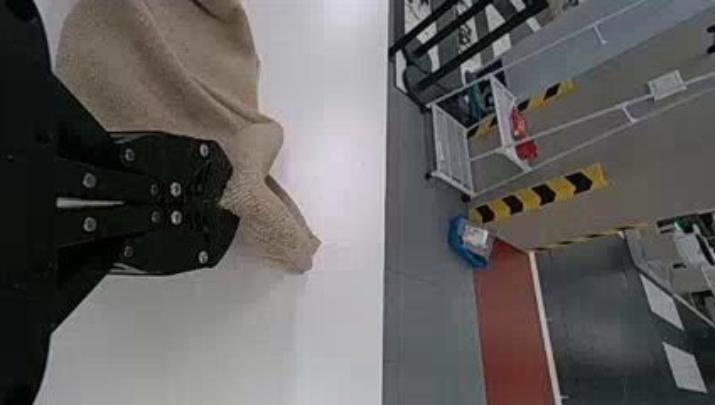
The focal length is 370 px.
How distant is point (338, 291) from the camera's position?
1.516 ft

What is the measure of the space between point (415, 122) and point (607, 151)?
107.4 cm

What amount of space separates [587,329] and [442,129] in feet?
7.86

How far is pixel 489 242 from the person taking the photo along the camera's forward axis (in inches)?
86.88

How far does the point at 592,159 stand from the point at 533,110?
0.55m

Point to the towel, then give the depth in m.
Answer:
(161, 76), 0.361 m

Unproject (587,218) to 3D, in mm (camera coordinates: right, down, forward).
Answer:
(1415, 111, 2290)

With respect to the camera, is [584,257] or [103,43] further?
[584,257]

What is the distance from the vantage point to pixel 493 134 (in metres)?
2.49

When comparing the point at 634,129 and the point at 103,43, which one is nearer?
the point at 103,43

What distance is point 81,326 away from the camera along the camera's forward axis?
0.28 meters

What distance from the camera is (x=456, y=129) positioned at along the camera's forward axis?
255.8 cm

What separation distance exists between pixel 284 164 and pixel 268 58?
6.63 inches

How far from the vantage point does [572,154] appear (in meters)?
2.02

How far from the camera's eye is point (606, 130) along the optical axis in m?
1.94

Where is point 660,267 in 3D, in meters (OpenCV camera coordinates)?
(5.064, 1.133, 6.179)

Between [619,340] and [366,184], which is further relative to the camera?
[619,340]

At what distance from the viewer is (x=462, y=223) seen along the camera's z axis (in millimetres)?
2191
